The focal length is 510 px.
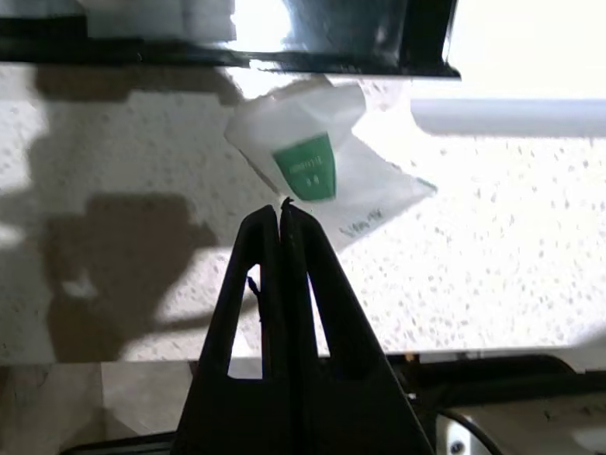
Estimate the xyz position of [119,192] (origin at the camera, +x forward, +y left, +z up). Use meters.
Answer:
(0.246, 0.094, 0.018)

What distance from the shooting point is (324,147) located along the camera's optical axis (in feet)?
0.732

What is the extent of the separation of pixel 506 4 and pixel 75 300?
0.267m

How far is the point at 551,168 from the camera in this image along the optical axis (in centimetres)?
29.3

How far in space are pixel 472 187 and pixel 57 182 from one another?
21.8 cm

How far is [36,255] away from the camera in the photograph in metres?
0.246

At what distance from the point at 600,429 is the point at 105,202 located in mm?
381

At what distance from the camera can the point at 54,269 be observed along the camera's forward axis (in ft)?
0.822

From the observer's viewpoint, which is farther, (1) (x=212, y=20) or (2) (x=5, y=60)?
(1) (x=212, y=20)

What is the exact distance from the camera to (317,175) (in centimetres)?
22.8

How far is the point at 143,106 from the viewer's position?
0.236 metres

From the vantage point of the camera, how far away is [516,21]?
26.6 cm

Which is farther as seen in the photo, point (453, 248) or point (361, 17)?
point (453, 248)

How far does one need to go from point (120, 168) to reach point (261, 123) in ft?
0.242

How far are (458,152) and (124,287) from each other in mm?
193

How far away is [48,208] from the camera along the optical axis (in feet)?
0.787

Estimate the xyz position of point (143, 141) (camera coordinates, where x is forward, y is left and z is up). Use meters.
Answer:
(0.241, 0.079, 0.042)

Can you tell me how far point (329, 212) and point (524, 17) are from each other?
0.139 m

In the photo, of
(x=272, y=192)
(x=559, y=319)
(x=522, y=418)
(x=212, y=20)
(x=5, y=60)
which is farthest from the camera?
(x=522, y=418)

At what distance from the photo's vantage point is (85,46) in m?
0.197

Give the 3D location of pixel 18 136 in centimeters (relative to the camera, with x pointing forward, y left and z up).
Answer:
(22.6, 13.7, 4.4)

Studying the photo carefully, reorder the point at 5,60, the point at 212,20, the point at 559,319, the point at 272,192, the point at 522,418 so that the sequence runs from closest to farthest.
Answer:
the point at 5,60 < the point at 212,20 < the point at 272,192 < the point at 559,319 < the point at 522,418

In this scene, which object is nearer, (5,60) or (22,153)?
(5,60)
